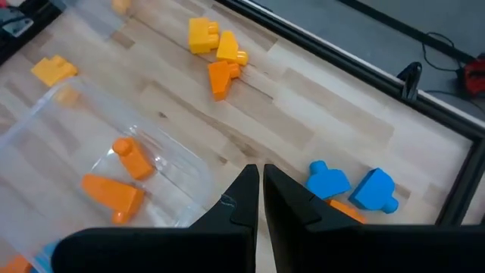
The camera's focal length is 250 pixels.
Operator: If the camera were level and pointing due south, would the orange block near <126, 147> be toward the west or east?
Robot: east
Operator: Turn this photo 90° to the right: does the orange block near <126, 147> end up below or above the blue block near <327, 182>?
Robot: above
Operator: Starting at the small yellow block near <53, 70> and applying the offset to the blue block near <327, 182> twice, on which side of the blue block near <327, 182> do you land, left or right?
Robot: right
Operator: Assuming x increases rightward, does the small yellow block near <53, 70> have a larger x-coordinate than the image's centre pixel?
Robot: no
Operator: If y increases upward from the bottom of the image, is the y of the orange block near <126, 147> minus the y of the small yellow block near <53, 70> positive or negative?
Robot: negative
